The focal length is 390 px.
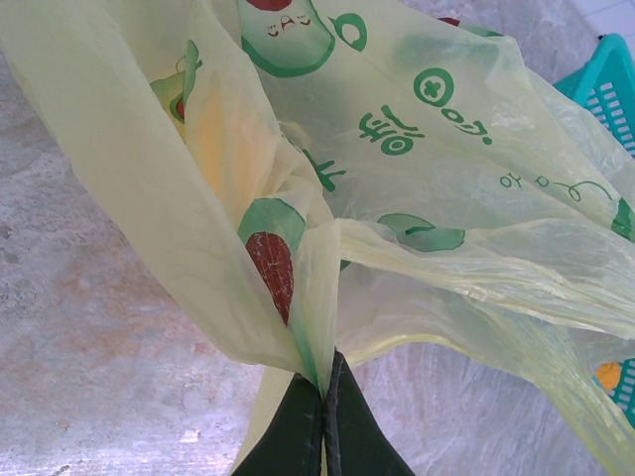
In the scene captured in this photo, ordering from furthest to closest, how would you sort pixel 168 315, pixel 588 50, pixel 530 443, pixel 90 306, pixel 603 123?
pixel 588 50 → pixel 530 443 → pixel 603 123 → pixel 168 315 → pixel 90 306

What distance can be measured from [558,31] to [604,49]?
20.8cm

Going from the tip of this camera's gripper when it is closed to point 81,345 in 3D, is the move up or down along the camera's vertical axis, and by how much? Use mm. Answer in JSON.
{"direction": "down", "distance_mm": 24}

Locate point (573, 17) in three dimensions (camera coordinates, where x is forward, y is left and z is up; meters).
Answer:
(0.505, -0.338, 0.292)

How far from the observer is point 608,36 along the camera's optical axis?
0.320m

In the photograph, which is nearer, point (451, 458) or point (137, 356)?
point (137, 356)

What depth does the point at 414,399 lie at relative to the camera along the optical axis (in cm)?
34.9

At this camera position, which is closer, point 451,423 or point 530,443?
point 451,423

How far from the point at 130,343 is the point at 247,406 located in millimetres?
89

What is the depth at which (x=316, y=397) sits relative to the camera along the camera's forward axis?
7.1 cm

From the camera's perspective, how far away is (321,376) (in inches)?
3.08

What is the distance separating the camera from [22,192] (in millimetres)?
193

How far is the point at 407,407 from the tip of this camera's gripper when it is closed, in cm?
28.6

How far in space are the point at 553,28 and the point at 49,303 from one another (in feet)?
1.942

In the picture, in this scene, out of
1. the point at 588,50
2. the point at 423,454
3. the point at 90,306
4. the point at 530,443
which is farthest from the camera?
the point at 588,50

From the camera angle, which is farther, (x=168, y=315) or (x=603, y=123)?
(x=603, y=123)

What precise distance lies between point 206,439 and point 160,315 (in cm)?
8.7

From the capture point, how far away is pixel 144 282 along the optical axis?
0.737ft

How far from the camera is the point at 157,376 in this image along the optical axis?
0.229 m

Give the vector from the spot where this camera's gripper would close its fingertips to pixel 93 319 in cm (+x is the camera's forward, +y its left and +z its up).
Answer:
(11.5, 12.3, -1.1)

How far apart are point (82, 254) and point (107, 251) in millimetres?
12

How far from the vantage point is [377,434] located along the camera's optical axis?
5.9cm

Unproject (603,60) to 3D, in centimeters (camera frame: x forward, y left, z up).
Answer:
(31.3, -23.4, 14.6)

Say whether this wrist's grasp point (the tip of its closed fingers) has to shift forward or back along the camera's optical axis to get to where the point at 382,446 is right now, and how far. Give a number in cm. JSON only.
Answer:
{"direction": "back", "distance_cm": 3.9}

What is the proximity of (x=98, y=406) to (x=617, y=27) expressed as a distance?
77.3cm

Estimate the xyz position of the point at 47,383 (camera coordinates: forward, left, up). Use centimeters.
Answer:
(20.0, 14.0, -7.4)

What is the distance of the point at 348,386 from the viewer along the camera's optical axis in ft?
0.242
